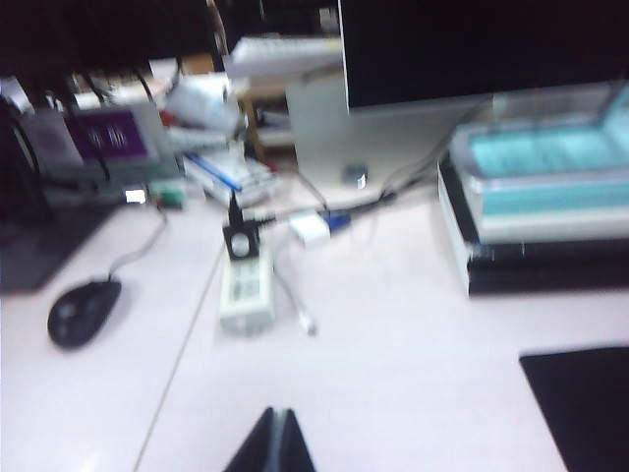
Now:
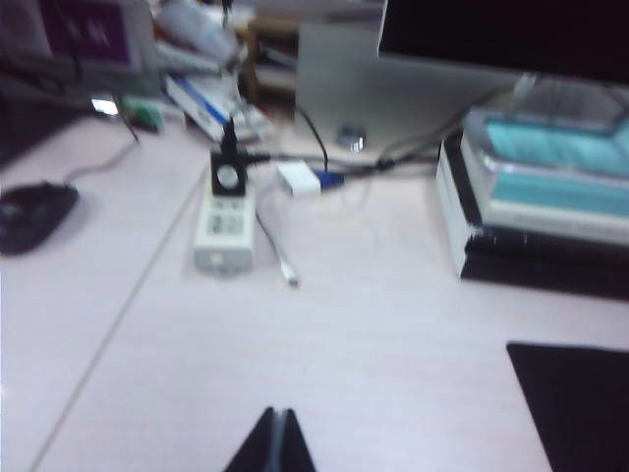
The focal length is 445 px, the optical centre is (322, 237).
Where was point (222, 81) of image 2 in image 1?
[230, 150]
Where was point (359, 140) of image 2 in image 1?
[361, 176]
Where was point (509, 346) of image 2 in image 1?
[522, 358]
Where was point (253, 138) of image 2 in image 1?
[261, 198]
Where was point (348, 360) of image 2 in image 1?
[367, 397]
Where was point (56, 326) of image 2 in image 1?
[115, 407]
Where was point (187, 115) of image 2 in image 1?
[204, 188]
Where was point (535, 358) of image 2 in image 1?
[546, 367]
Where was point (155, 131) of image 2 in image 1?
[180, 208]
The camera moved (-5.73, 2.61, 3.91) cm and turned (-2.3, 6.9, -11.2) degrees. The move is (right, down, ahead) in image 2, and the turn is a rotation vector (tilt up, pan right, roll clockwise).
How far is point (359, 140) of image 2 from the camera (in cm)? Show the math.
Same point in image 1: (361, 176)
Lens distortion: small
Corrected for the turn = (361, 176) rotated by (2.3, -6.9, 11.2) degrees = (321, 162)
Shift in x = 321 − 359 = -38 px
Pixels from centre = 321 − 322 = -1 px
Depth = (focal length × move right − pixels from centre × move ahead) ÷ shift = (445 × (-5.73) − (-1) × 3.91) ÷ (-38) = (-2549.85 − (-3.91)) ÷ (-38) = -2545.94 ÷ (-38) = 67.0 cm
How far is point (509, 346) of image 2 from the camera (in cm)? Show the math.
Same point in image 1: (522, 358)
Lens distortion: small
Corrected for the turn = (522, 358) rotated by (2.3, -6.9, 11.2) degrees = (435, 364)
Shift in x = 435 − 509 = -74 px
Pixels from centre = 435 − 322 = 113 px
Depth = (focal length × move right − pixels from centre × move ahead) ÷ shift = (445 × (-5.73) − 113 × 3.91) ÷ (-74) = (-2549.85 − 441.83) ÷ (-74) = -2991.68 ÷ (-74) = 40.4 cm
